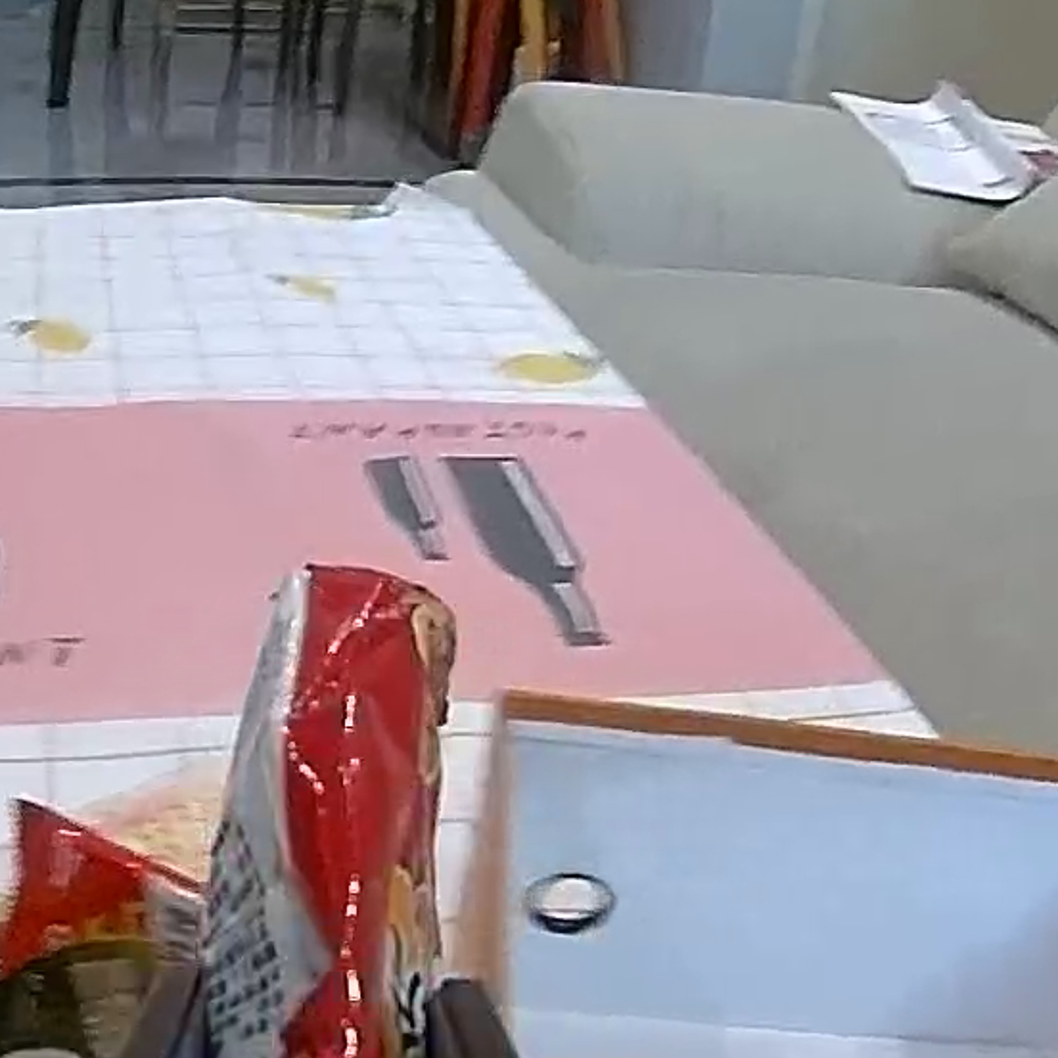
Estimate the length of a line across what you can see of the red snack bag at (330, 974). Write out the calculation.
Real span ≈ 2.0 cm
Edge pixels: (204, 972), (434, 977)
Span in the image = √((434 - 204)² + (977 - 972)²) = 230 px
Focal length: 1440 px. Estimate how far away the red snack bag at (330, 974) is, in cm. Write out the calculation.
Distance = focal length × real span / span in the image = 1440 × 2.0 / 230 = 12.5 cm
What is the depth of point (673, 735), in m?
0.354
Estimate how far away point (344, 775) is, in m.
0.127
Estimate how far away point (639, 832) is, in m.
0.372
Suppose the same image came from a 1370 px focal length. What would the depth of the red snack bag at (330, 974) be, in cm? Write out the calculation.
Distance = focal length × real span / span in the image = 1370 × 2.0 / 230 = 11.9 cm
